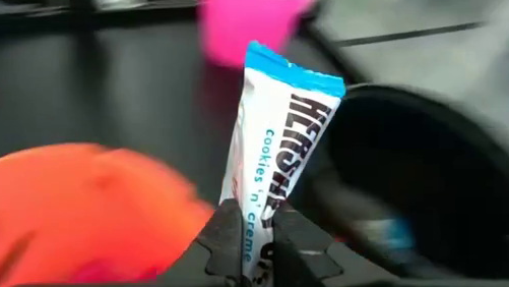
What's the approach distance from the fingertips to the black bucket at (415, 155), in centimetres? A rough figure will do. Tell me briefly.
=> About 21 centimeters, forward only.
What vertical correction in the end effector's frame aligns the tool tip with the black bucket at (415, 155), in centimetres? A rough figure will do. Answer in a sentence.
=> Go 5 centimeters down.
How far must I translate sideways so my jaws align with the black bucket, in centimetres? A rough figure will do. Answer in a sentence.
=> It comes to 18 centimeters to the right.
